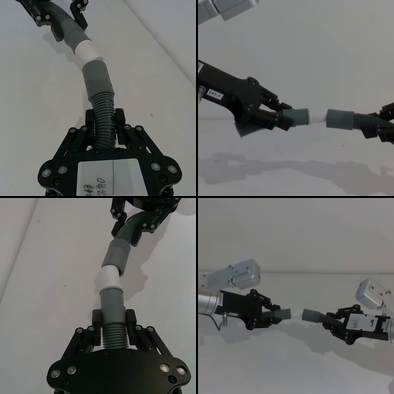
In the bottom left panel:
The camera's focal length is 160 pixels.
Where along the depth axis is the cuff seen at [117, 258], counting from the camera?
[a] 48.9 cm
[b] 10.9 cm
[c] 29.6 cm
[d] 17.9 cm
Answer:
d
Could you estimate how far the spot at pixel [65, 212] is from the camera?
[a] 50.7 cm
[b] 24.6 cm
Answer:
a
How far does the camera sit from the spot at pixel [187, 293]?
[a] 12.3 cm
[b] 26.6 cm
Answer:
b
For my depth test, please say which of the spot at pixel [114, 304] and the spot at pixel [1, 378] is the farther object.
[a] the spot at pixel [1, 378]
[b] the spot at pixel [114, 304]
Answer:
a
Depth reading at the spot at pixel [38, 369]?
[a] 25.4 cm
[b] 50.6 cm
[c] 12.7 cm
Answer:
a
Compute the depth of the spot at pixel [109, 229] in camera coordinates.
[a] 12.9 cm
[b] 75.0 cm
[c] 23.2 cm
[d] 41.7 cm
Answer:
d
